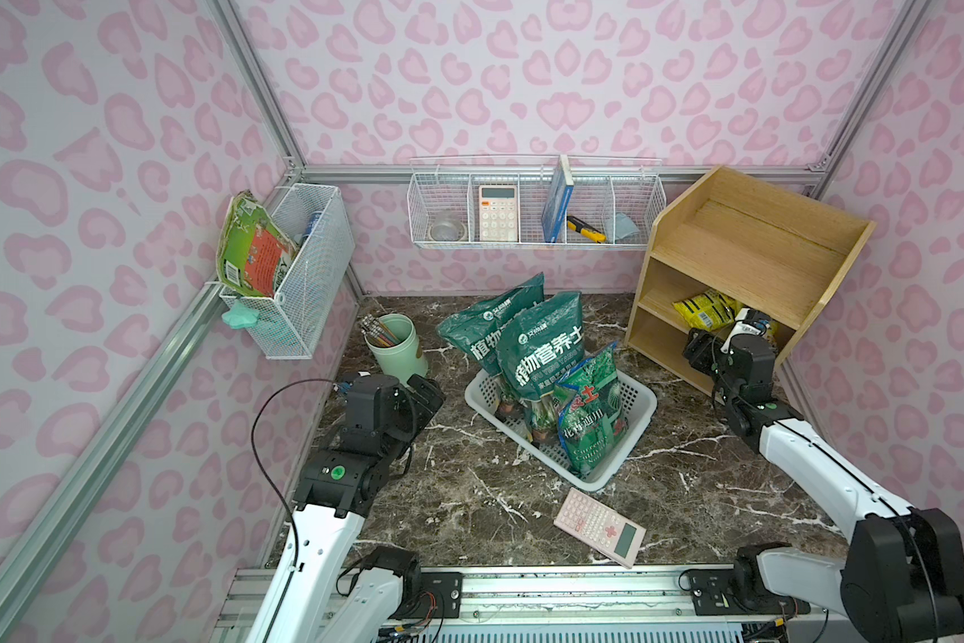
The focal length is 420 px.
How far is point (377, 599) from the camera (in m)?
0.586
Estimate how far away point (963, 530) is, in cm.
69.0
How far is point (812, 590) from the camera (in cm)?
53.7
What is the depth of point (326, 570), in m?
0.436
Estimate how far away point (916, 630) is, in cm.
40.3
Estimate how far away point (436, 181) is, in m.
0.953
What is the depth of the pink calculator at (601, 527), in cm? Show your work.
True size ~ 8.0 cm
Edge pixels: (590, 546), (612, 508)
Apparent size = sqrt((612 - 590)**2 + (546 - 508)**2) = 44 px
Distance from the camera = focal length * true size / apparent size = 420 * 8.0 / 44 = 76.4 cm
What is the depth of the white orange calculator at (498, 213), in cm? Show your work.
True size ~ 12.9 cm
Edge pixels: (498, 184), (498, 242)
Apparent size = 242 - 184 = 58 px
Distance from the camera = focal length * true size / apparent size = 420 * 12.9 / 58 = 93.4 cm
